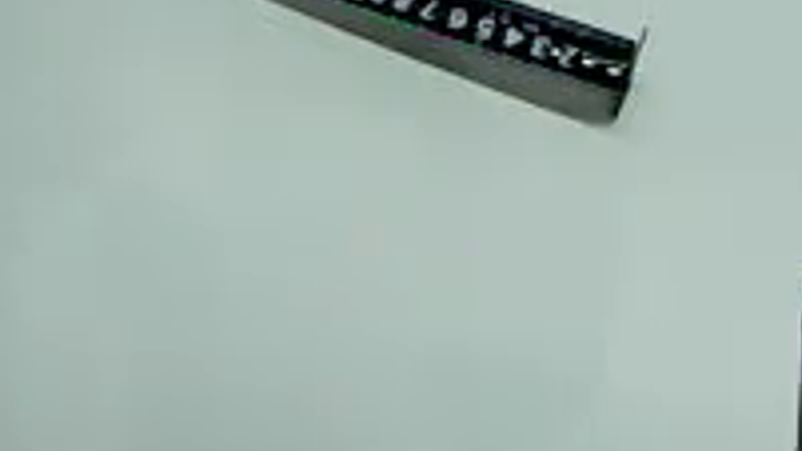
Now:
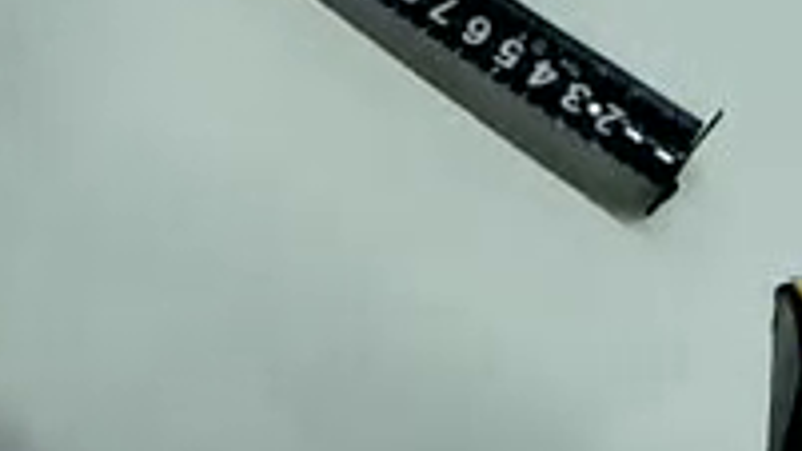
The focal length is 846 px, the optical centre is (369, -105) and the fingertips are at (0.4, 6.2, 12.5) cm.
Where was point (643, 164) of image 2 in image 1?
[600, 79]
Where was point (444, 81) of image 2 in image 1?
[439, 59]
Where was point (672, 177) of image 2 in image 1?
[623, 84]
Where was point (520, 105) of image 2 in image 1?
[503, 61]
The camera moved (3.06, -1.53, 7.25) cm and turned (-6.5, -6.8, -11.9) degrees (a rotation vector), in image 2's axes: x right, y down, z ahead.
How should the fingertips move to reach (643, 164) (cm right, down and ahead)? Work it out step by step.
Same point in image 1: (600, 79)
Lens distortion: large, but it has little effect on this depth
With the camera's turn undone = (600, 79) rotated by (6.5, 6.8, 11.9) degrees = (671, 41)
Disparity in y = 41 - 164 = -123 px
Pixels from centre = 41 - (-105) = 146 px
Depth = (focal length × move down - pixels from centre × move ahead) / disparity = (846 × (-1.53) - 146 × 7.25) / (-123) = (-1294.38 - 1058.5) / (-123) = -2352.88 / (-123) = 19.1 cm
Right of the camera ≈ 6.7 cm
Down from the camera ≈ 6.5 cm
From the fingertips = (right, down, depth) - fingertips = (6.7, 6.5, 19.1) - (0.4, 6.2, 12.5) = (6.3, 0.3, 6.6) cm
Between the fingers? no
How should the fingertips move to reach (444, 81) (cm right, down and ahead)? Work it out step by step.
Same point in image 1: (439, 59)
Lens distortion: small
With the camera's turn undone = (439, 59) rotated by (6.5, 6.8, 11.9) degrees = (513, -15)
Disparity in y = -15 - 81 = -96 px
Pixels from centre = -15 - (-105) = 90 px
Depth = (focal length × move down - pixels from centre × move ahead) / disparity = (846 × (-1.53) - 90 × 7.25) / (-96) = (-1294.38 - 652.5) / (-96) = -1946.88 / (-96) = 20.3 cm
Right of the camera = (x - centre x) × depth / focal length = (444 - 369) × 20.3 / 846 = 1.8 cm
Down from the camera = (y - centre y) × depth / focal length = (81 - (-105)) × 20.3 / 846 = 4.5 cm
From the fingertips = (right, down, depth) - fingertips = (1.8, 4.5, 20.3) - (0.4, 6.2, 12.5) = (1.4, -1.7, 7.8) cm
Between the fingers? no
